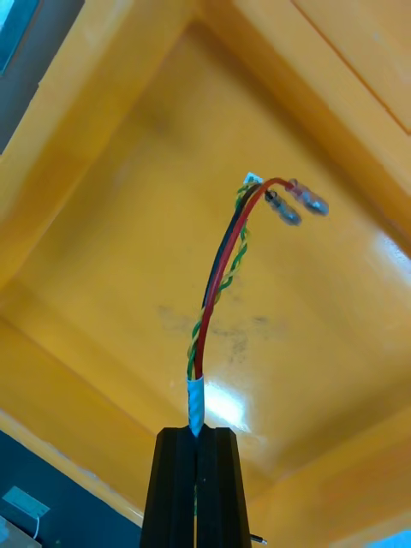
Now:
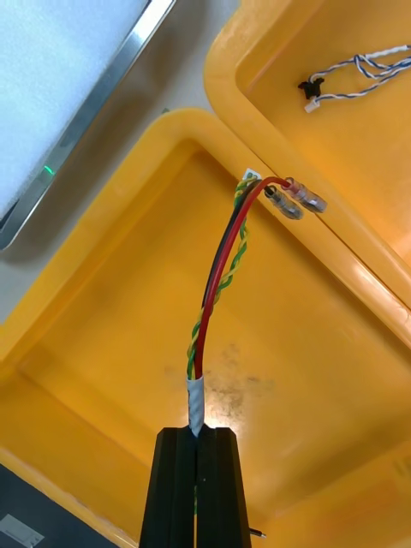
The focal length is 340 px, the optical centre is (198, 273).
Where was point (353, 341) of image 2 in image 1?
[377, 271]
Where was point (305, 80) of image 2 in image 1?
out of view
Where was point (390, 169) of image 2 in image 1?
out of view
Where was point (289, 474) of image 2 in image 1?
[299, 431]
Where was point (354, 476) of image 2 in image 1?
[373, 433]
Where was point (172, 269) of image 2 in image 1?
[165, 184]
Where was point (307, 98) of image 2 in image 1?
out of view
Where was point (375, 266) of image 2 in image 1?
out of view
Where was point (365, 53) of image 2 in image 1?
out of view
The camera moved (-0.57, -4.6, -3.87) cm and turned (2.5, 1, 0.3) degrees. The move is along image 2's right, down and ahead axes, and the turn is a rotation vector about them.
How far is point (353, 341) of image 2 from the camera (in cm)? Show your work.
Match in image 1: (377, 271)
Lens distortion: small
Corrected for the turn = (377, 271) rotated by (-2.5, -1, -0.3) degrees = (370, 285)
Disparity in y = 285 - 341 = -56 px
Pixels from centre = 285 - 273 = 12 px
Depth = (focal length * move down - pixels from centre * move ahead) / disparity = (340 * (-4.6) - 12 * (-3.87)) / (-56) = (-1564 - (-46.44)) / (-56) = -1517.56 / (-56) = 27.1 cm
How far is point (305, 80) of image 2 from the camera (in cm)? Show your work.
Match in image 1: out of view, so can't triangulate
Depth ~ 21.0 cm
